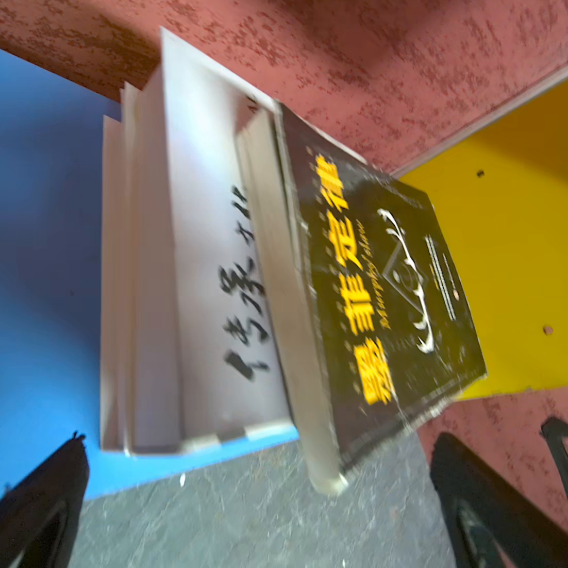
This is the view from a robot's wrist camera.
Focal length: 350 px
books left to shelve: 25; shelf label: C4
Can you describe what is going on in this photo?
A dark-covered book with yellow Chinese characters leans on some white books, one of which has black handwriting-style characters. The dark tips of a gripper show at the lower edges of the view. A yellow panel is off to the right.
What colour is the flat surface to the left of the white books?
Blue
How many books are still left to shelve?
25 books
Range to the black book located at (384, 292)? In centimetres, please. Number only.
18.5
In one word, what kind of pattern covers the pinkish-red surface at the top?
Mottled
